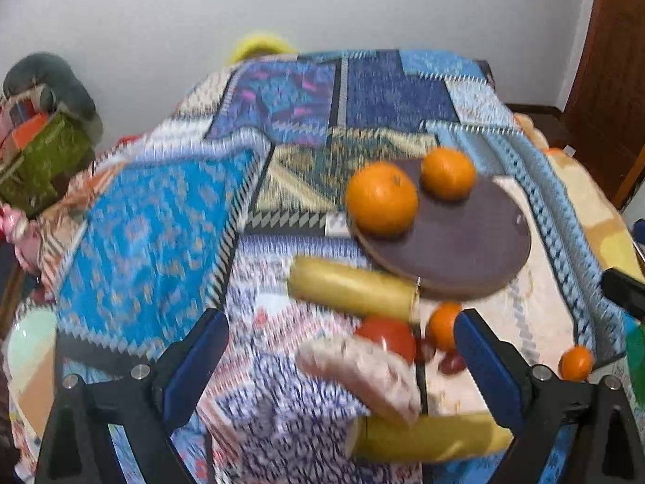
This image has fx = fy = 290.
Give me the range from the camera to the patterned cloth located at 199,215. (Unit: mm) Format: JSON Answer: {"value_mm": 283}
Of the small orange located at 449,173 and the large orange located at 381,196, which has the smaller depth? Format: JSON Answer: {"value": "large orange"}
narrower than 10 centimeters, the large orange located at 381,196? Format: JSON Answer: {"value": true}
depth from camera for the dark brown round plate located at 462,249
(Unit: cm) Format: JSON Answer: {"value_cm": 26.7}
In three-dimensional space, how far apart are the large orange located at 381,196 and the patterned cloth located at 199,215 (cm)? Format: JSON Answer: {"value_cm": 19.2}
